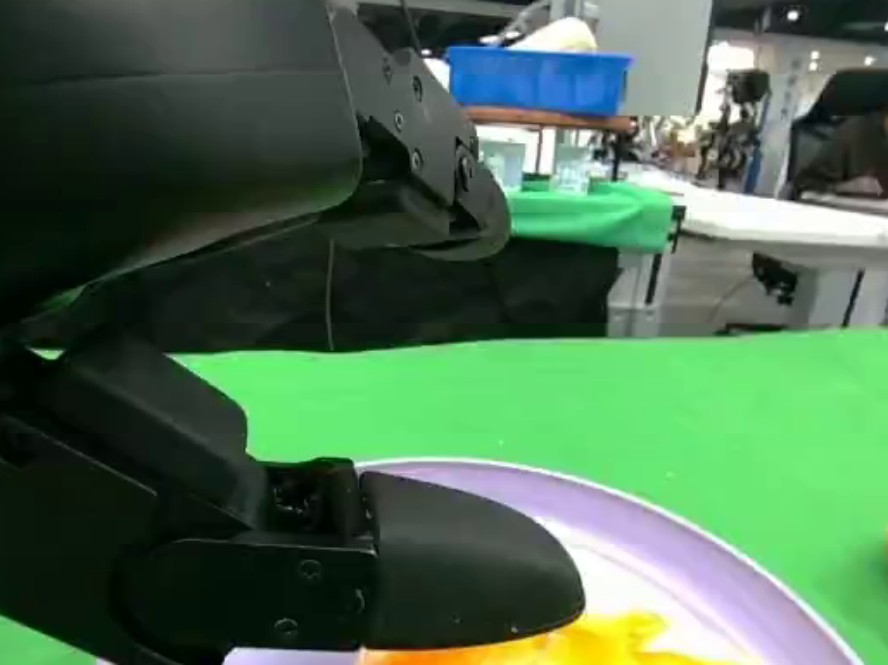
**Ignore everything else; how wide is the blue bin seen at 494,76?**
Approximately 7.2 cm.

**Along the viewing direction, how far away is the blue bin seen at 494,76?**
Estimated at 90.4 cm.

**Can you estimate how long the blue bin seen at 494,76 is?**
My estimate is 23.3 cm.

